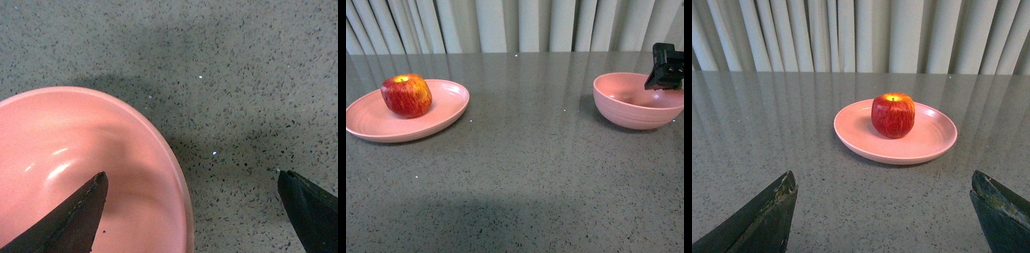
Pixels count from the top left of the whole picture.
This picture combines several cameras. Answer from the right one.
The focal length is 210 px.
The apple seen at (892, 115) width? 0.066 metres.
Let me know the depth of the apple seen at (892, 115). 0.308 metres.
